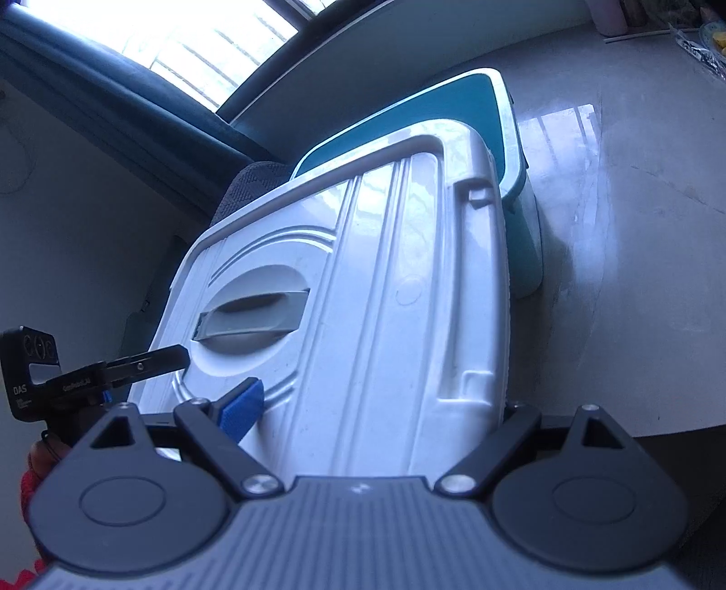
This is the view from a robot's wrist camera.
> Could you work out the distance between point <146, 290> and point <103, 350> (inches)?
13.8 in.
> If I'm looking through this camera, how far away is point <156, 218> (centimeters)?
138.6 cm.
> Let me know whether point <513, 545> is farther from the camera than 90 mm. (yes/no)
No.
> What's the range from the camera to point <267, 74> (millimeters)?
888 mm.
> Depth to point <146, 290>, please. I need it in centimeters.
133.4 cm.
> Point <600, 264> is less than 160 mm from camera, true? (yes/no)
No.
